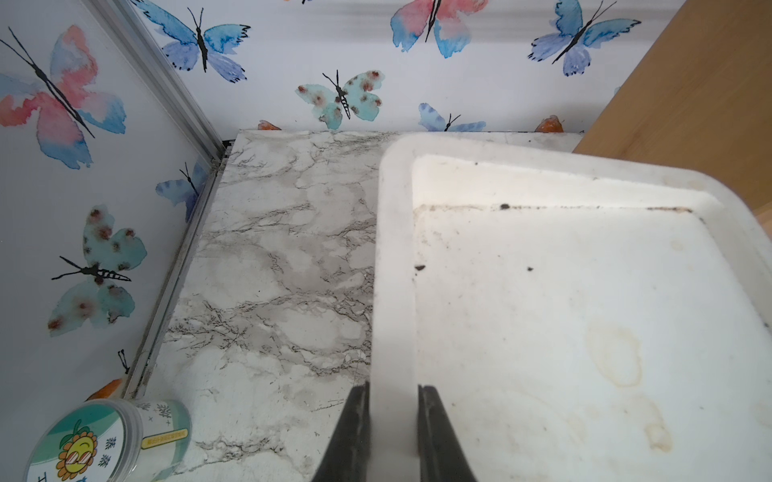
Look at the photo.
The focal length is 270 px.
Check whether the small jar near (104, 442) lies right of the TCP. No.
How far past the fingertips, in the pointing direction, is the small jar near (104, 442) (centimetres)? Around 7.3 centimetres.
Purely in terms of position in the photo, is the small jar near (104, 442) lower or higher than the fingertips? Lower.
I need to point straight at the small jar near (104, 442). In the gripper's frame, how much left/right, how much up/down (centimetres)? Left: 24.6 centimetres, down: 16.1 centimetres.
